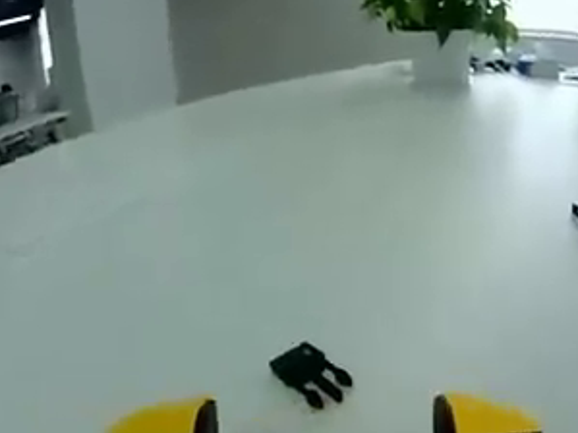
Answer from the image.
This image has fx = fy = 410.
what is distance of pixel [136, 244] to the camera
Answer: approximately 0.28 m
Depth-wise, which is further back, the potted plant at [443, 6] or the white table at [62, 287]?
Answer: the potted plant
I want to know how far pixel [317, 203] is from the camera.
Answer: approximately 0.30 m
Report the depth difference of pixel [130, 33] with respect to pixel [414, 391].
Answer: approximately 2.81 m
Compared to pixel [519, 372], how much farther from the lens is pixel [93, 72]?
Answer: approximately 2.67 m
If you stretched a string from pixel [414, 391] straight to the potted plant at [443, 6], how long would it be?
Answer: approximately 0.86 m
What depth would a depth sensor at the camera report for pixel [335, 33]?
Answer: approximately 2.59 m
